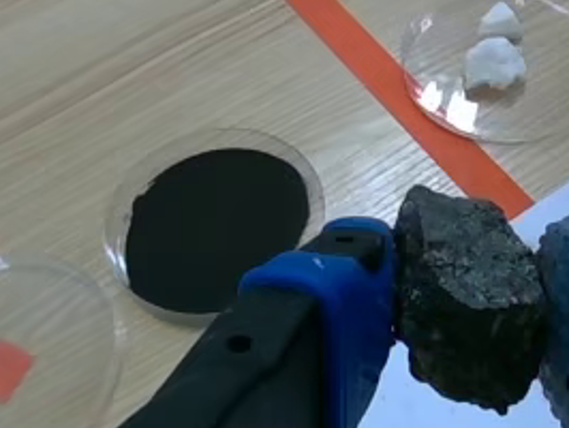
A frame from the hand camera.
[request] Depth check: which is nearer the camera, the mineral at (467, 319) or point (71, 418)?
[reply] The mineral at (467, 319).
